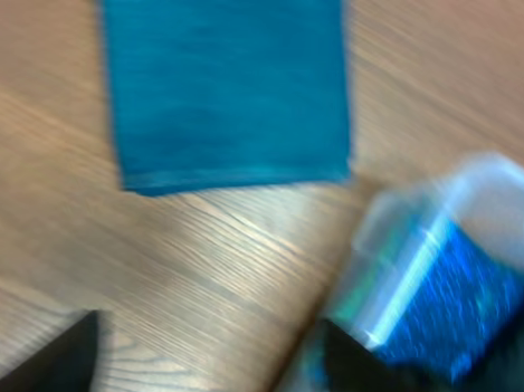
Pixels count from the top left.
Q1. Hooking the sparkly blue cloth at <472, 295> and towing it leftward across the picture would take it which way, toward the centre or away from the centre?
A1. Toward the centre

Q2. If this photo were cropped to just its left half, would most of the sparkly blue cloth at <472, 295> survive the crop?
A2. No

